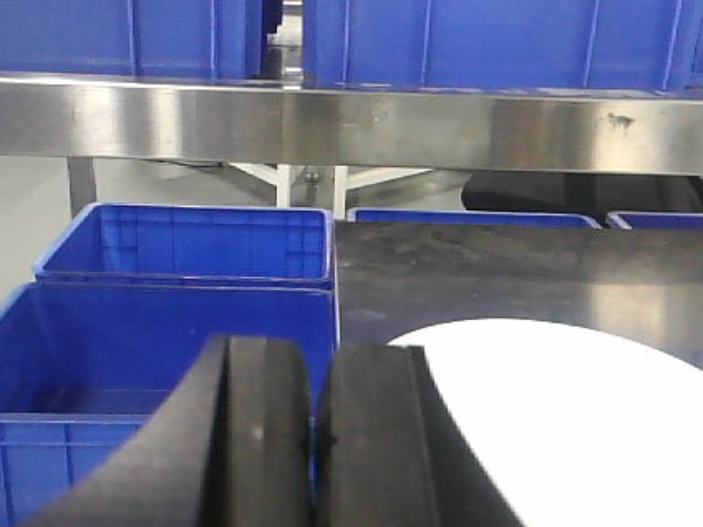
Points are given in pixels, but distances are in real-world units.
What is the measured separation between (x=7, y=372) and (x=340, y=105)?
2.105 feet

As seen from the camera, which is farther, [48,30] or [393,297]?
[48,30]

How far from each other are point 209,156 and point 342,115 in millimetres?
110

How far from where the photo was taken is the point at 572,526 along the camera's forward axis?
0.312 metres

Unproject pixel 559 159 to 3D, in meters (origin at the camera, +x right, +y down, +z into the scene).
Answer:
(0.162, -0.082, 0.653)

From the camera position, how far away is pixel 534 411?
1.263ft

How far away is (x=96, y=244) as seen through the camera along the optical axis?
1389 mm

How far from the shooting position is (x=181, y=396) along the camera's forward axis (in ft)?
0.318

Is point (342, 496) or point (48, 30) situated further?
point (48, 30)

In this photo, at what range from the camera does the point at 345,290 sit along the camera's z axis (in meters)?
0.552

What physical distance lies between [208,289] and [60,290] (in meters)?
0.205

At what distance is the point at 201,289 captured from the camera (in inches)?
44.20

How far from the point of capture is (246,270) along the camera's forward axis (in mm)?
1466

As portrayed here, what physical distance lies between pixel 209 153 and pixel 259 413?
1.833 feet

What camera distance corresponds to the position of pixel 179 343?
3.780 feet

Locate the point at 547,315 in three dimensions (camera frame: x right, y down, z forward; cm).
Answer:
(12.1, 3.2, 52.4)

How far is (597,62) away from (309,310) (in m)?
0.568

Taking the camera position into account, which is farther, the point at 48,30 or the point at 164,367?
the point at 164,367

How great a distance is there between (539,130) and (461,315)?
0.646 feet

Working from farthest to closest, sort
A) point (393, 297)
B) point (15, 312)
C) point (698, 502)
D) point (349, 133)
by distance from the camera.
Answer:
point (15, 312) → point (349, 133) → point (393, 297) → point (698, 502)

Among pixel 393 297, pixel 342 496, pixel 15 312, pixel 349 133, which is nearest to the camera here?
pixel 342 496

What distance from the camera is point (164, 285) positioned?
1.124 m

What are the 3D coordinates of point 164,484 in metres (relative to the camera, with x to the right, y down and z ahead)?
(-0.017, 0.021, 0.077)
